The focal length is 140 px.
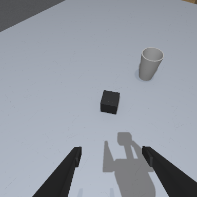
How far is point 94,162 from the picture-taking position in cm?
35.4

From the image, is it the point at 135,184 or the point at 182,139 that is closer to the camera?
the point at 135,184

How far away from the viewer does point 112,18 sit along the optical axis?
73.7 centimetres

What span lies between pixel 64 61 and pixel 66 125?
0.271 meters

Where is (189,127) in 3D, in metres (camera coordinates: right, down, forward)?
(0.253, 0.079, 0.397)

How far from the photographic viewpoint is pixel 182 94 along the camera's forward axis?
459 mm

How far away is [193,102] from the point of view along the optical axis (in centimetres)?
44.1

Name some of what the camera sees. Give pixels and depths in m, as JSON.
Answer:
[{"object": "cup", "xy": [148, 64], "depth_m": 0.428}, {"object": "cube", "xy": [110, 102], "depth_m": 0.395}]

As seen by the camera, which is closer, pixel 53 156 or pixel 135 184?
pixel 135 184

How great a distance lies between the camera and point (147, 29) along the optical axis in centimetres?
66.7

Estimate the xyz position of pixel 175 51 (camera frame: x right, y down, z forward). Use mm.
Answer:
(307, -188, 576)

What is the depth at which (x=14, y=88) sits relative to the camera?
0.496m

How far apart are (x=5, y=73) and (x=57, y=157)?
0.382 metres

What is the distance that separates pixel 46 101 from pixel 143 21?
1.970ft

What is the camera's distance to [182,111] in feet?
1.392

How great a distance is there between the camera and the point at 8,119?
42.9 centimetres

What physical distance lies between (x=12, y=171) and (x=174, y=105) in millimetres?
472
